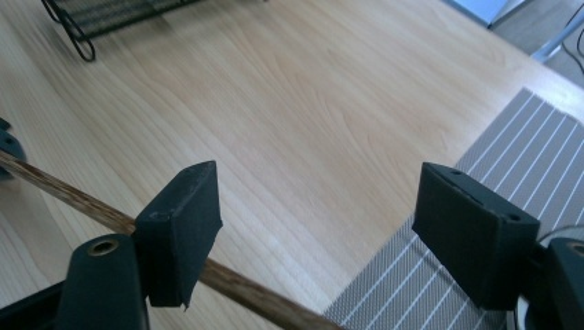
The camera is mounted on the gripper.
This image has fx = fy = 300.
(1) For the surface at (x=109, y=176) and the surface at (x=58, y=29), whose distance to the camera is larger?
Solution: The surface at (x=58, y=29), I'd say.
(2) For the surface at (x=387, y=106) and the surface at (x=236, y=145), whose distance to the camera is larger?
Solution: The surface at (x=387, y=106), I'd say.
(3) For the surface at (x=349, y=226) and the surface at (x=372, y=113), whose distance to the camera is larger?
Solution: The surface at (x=372, y=113), I'd say.
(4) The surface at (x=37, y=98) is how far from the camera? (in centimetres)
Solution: Close to 24.0 centimeters.
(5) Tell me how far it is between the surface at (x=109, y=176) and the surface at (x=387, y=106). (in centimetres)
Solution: I'd say 24.6 centimeters.
